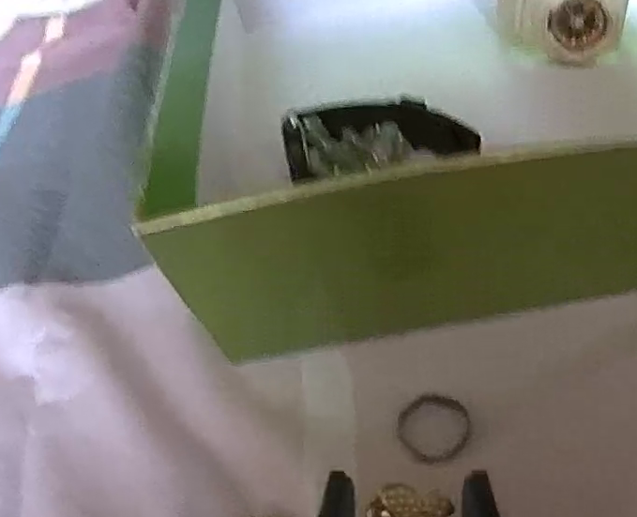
With the point at (635,487) as zero, what's the depth of the point at (21,175)?
Answer: It's 5.6 inches deeper.
How far away from the viewer does the point at (211,479) sit?
Answer: Looks like 6.5 inches.
When you look at this picture and think about how far things are from the camera, which would you say is nearer, the point at (253,89) or the point at (482,515)?
Answer: I'd say the point at (482,515).
please estimate depth for the point at (149,78)
Answer: 11.8 inches, roughly.
Say how far the point at (635,487) is from the point at (149,78).
Answer: Roughly 11.6 inches in a straight line.
How far apart, point to point, are the point at (482,515) and the point at (211,479)?
Answer: Roughly 3.9 inches in a straight line.
